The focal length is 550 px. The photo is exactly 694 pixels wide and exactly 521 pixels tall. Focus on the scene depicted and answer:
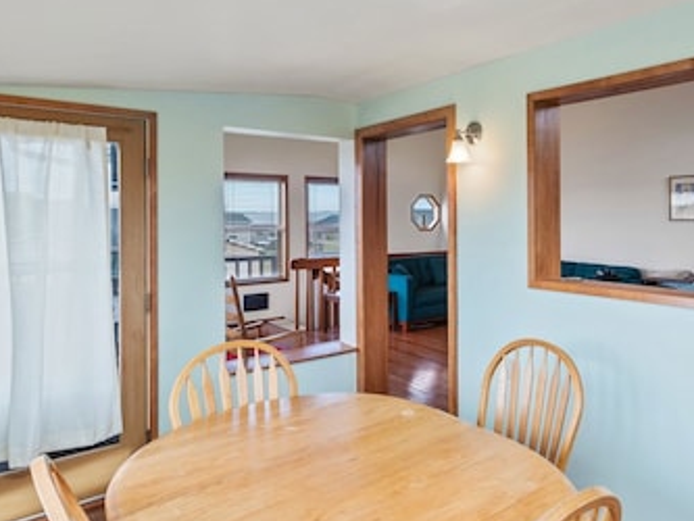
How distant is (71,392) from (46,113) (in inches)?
54.2

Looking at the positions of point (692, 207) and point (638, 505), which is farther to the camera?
point (692, 207)

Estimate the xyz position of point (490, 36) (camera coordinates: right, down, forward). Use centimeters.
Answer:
(64, -99, 228)

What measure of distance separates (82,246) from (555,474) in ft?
8.29

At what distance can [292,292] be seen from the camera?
7.27 metres

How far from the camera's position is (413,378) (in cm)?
517

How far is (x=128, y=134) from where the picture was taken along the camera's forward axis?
10.5 ft

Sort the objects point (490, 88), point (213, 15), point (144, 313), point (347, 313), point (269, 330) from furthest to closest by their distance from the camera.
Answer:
point (269, 330)
point (347, 313)
point (144, 313)
point (490, 88)
point (213, 15)

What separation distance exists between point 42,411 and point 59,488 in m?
1.95

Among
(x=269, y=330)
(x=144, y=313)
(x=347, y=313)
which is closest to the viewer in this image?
(x=144, y=313)

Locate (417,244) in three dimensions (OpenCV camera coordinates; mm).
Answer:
(1122, -249, 8187)

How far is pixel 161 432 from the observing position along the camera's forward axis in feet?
11.0

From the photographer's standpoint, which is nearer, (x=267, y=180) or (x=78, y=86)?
(x=78, y=86)

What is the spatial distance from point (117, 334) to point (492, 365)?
81.7 inches

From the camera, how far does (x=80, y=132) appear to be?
306cm

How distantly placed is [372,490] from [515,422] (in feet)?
2.67

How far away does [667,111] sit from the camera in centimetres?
497

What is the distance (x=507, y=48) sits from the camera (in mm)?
2463

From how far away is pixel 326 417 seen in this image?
6.89 ft

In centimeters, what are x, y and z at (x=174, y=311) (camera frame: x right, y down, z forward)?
(-90, 27, 335)

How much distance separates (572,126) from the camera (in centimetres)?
603

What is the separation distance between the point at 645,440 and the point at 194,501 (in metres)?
1.68

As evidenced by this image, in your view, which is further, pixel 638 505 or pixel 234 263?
pixel 234 263
